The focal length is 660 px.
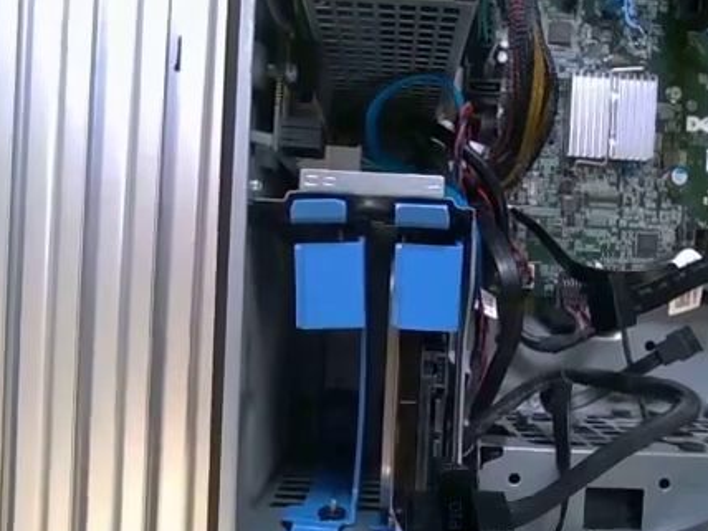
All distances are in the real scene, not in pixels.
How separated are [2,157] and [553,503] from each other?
1.076ft

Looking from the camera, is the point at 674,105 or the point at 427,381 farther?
the point at 674,105

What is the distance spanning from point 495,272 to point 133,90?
0.237 meters

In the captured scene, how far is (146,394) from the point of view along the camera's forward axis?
1.175 feet

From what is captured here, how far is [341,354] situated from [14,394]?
17.8 centimetres

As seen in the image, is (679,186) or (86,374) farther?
(86,374)

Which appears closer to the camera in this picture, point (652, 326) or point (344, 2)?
point (344, 2)

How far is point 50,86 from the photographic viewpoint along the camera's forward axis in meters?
0.369

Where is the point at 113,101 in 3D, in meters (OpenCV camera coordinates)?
(-0.128, -0.087, 0.368)

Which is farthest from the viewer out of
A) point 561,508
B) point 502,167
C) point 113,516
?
point 113,516

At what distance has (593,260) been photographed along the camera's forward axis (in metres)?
0.329

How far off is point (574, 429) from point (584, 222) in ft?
0.351

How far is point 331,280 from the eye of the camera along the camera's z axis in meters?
0.200

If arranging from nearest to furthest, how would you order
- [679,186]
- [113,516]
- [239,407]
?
1. [239,407]
2. [679,186]
3. [113,516]

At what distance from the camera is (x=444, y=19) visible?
0.685 ft

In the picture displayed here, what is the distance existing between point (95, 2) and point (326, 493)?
0.288 metres

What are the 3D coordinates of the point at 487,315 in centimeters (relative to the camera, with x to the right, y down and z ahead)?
(5.3, 2.0, 25.4)

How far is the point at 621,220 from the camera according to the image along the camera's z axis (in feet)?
1.078

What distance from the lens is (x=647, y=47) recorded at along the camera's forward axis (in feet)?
1.088

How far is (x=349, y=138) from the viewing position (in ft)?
0.928

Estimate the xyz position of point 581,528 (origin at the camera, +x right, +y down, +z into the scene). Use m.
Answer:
(0.090, 0.104, 0.244)

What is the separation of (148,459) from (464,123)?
246 millimetres

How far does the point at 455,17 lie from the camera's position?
204 millimetres
